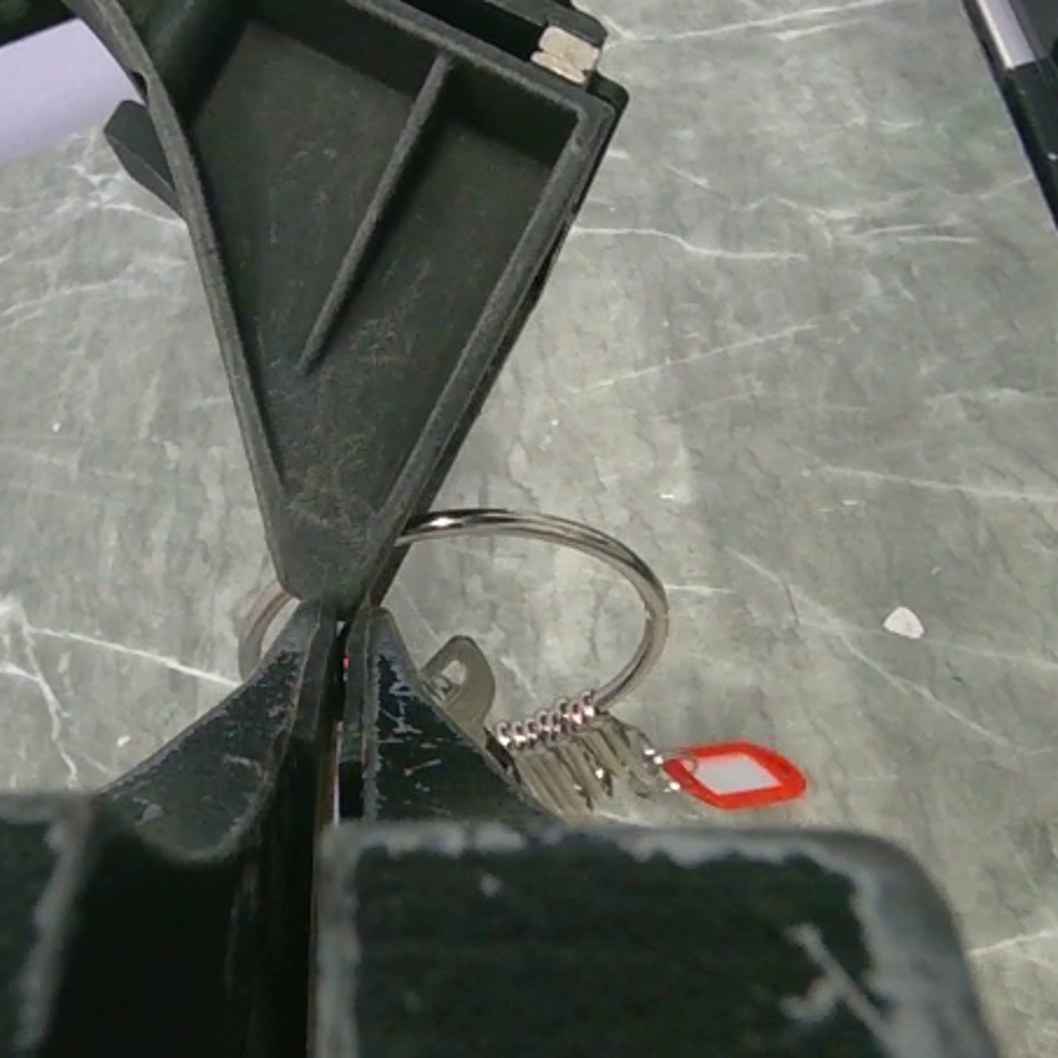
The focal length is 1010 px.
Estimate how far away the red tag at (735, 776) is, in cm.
27.0
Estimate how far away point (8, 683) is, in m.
0.426
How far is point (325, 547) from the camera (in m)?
0.143
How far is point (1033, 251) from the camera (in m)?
0.331
